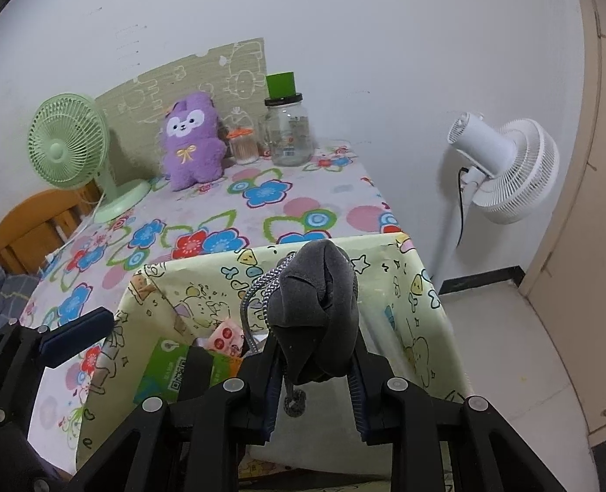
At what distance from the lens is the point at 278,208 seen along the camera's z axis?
40.0 cm

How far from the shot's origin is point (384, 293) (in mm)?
189

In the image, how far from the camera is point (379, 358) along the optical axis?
3.60 inches

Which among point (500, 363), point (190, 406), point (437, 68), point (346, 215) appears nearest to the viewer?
point (190, 406)

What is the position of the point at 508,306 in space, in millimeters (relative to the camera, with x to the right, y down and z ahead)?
(962, 265, 962)

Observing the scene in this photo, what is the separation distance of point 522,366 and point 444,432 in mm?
1163

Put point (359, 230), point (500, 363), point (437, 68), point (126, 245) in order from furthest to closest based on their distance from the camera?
point (500, 363) > point (437, 68) > point (126, 245) > point (359, 230)

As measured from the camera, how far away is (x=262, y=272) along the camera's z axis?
0.176m

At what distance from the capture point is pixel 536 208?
15.92 inches

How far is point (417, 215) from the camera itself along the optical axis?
2.598ft

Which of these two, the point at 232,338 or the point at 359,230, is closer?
the point at 232,338

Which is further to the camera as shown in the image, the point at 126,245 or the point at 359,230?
the point at 126,245

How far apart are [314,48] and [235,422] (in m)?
0.659

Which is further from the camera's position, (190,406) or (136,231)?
(136,231)

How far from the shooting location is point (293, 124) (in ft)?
1.555

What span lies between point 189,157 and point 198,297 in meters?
0.412

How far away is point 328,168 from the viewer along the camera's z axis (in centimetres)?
49.1

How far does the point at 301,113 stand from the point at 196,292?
0.412m

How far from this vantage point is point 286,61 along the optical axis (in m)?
0.508

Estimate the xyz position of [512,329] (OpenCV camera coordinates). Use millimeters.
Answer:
(916, 350, 872)

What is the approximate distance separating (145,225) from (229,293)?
1.179ft

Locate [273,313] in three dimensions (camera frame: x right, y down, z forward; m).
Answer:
(-0.010, 0.023, 0.091)

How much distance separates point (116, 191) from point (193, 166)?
240 millimetres
